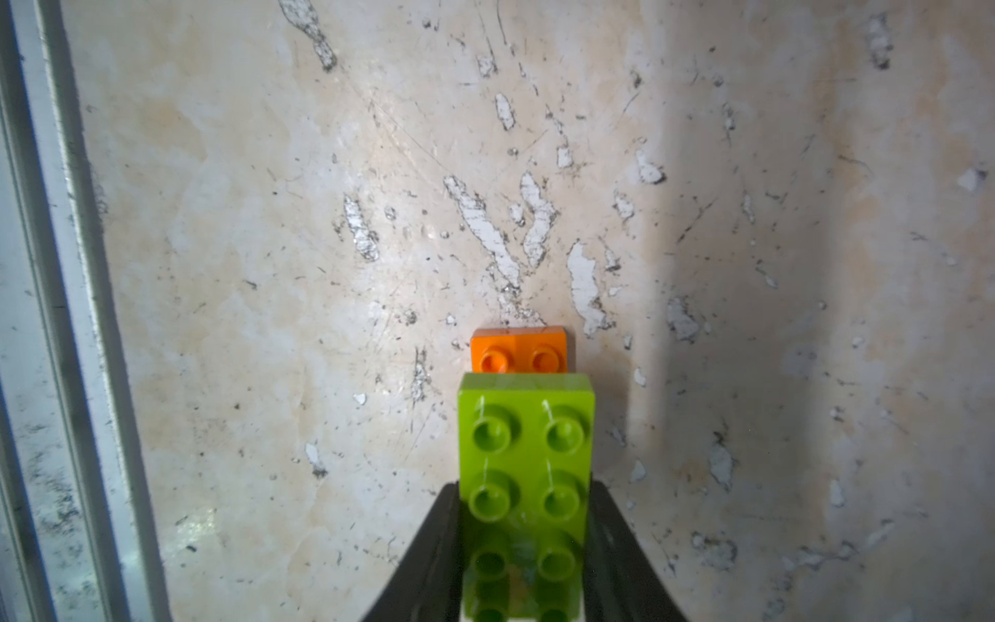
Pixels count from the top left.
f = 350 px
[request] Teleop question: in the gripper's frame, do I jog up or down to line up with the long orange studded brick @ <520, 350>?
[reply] up
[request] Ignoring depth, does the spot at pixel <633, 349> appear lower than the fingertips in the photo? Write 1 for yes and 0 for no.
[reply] 0
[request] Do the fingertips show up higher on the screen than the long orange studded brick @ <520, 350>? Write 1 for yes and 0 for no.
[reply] 0
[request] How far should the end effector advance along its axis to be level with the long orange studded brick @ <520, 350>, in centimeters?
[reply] 3.3 cm
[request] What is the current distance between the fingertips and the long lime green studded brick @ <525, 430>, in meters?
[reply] 0.031 m
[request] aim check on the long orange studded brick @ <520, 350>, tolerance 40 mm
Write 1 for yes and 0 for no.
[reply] 1
